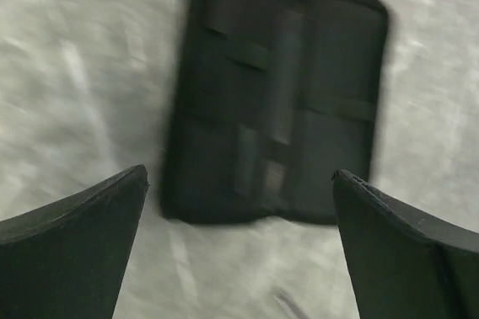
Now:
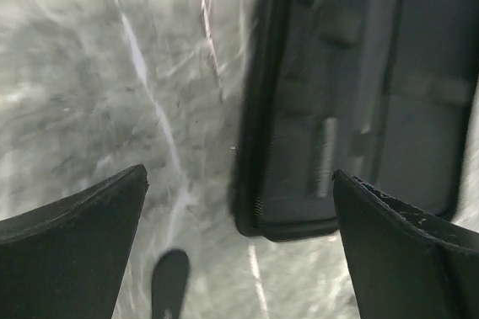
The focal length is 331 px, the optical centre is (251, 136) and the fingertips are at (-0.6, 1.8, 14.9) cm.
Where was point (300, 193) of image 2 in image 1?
[223, 188]
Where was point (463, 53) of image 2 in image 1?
[364, 79]
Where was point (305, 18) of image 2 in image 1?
[217, 48]
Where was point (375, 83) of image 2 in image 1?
[289, 101]
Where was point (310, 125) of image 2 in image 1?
[228, 133]
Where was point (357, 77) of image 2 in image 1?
[271, 96]
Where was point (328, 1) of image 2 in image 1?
[239, 35]
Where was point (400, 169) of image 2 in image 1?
[317, 173]
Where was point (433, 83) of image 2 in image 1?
[341, 103]
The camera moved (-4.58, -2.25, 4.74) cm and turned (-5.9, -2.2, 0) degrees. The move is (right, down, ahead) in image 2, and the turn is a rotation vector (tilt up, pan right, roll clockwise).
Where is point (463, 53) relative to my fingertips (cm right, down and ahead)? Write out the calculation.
In image 1: (364, 79)
Lens distortion: small
Without the rotation = (364, 79) rotated by (5.9, 2.2, 0) degrees = (381, 42)
Shift in x = 381 − 463 = -82 px
Pixels from centre = 381 − 251 = 130 px
Depth = (focal length × move right − pixels from centre × move ahead) ÷ shift = (331 × (-4.58) − 130 × 4.74) ÷ (-82) = (-1515.98 − 616.2) ÷ (-82) = -2132.18 ÷ (-82) = 26.0 cm
Right of the camera ≈ 16.8 cm
Down from the camera ≈ -6.7 cm
From the fingertips = (right, down, depth) − fingertips = (16.8, -6.7, 26.0) − (-0.6, 1.8, 14.9) = (17.4, -8.5, 11.1) cm
Between the fingers? no
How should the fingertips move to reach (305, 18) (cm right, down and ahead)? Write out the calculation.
In image 1: (217, 48)
Lens distortion: small
Without the rotation = (217, 48) rotated by (5.9, 2.2, 0) degrees = (229, 11)
Shift in x = 229 − 305 = -76 px
Pixels from centre = 229 − 251 = -22 px
Depth = (focal length × move right − pixels from centre × move ahead) ÷ shift = (331 × (-4.58) − (-22) × 4.74) ÷ (-76) = (-1515.98 − (-104.28)) ÷ (-76) = -1411.7 ÷ (-76) = 18.6 cm
Right of the camera = (x − centre x) × depth ÷ focal length = (305 − 251) × 18.6 ÷ 331 = 3.0 cm
Down from the camera = (y − centre y) × depth ÷ focal length = (18 − 136) × 18.6 ÷ 331 = -6.6 cm
From the fingertips = (right, down, depth) − fingertips = (3.0, -6.6, 18.6) − (-0.6, 1.8, 14.9) = (3.6, -8.4, 3.7) cm
Between the fingers? no
